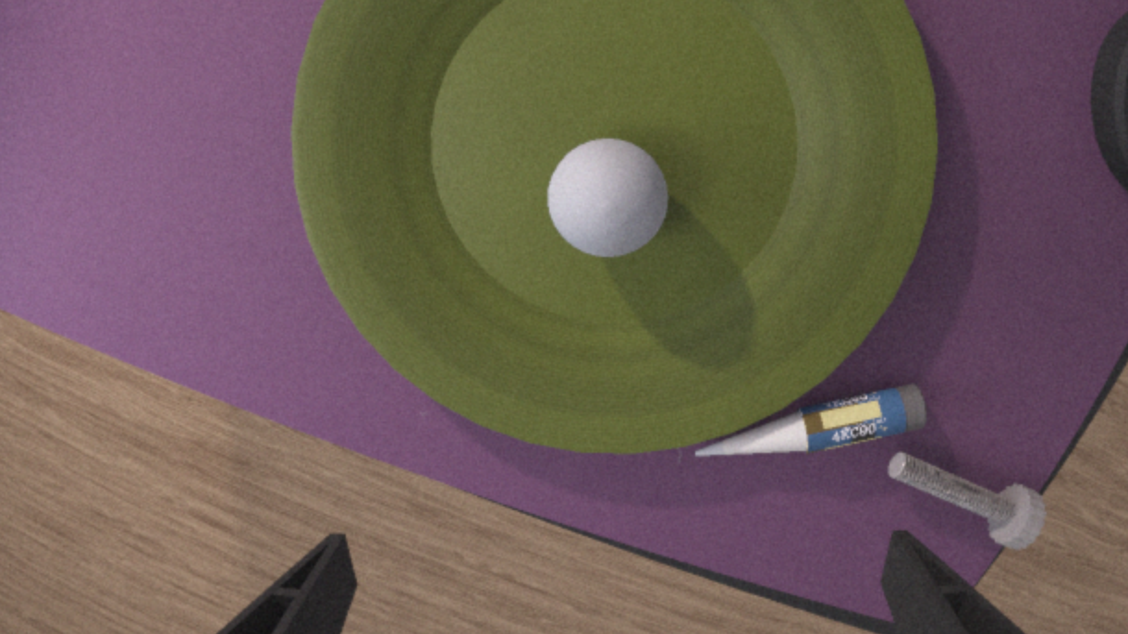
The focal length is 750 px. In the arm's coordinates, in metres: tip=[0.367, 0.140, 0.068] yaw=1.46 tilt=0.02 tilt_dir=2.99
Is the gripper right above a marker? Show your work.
Marker: pixel (833, 424)
Going straight down, the gripper lands at: (617, 315)
Offset right in the picture: about 0.084 m
Offset up in the picture: about -0.040 m
Picture right, in the arm's axes = (cos(yaw), sin(yaw)) = (cos(1.46), sin(1.46)) = (0.111, 0.994)
Picture up, in the arm's axes = (-sin(yaw), cos(yaw)) = (-0.994, 0.111)
Move = offset right * picture right + offset up * picture up = 0.084 * (0.111, 0.994) + (-0.040) * (-0.994, 0.111) = (0.049, 0.079) m
New position = tip + move = (0.367, 0.140) + (0.049, 0.079) = (0.416, 0.219) m
Length of the move = sqrt(0.049^2 + 0.079^2) = 0.093 m
Lined up (within 0.02 m)? 0.093 >= 0.02, so no
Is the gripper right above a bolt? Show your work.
Bolt: pixel (1005, 511)
Going straight down, the gripper lands at: (617, 315)
Offset right in the picture: about 0.172 m
Offset up in the picture: about -0.084 m
Picture right, in the arm's axes = (cos(yaw), sin(yaw)) = (cos(1.46), sin(1.46)) = (0.111, 0.994)
Picture up, in the arm's axes = (-sin(yaw), cos(yaw)) = (-0.994, 0.111)
Move = offset right * picture right + offset up * picture up = 0.172 * (0.111, 0.994) + (-0.084) * (-0.994, 0.111) = (0.103, 0.162) m
New position = tip + move = (0.367, 0.140) + (0.103, 0.162) = (0.470, 0.302) m
Length of the move = sqrt(0.103^2 + 0.162^2) = 0.192 m
Lined up (within 0.02 m)? 0.192 >= 0.02, so no
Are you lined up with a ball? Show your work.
Ball: pixel (607, 198)
Going straight down, the gripper lands at: (617, 315)
Offset right in the picture: about -0.003 m
Offset up in the picture: about 0.051 m
Picture right, in the arm's axes = (cos(yaw), sin(yaw)) = (cos(1.46), sin(1.46)) = (0.111, 0.994)
Picture up, in the arm's axes = (-sin(yaw), cos(yaw)) = (-0.994, 0.111)
Move = offset right * picture right + offset up * picture up = -0.003 * (0.111, 0.994) + 0.051 * (-0.994, 0.111) = (-0.051, 0.003) m
New position = tip + move = (0.367, 0.140) + (-0.051, 0.003) = (0.316, 0.143) m
Length of the move = sqrt((-0.051)^2 + 0.003^2) = 0.051 m
Lined up (within 0.02 m)? 0.051 >= 0.02, so no
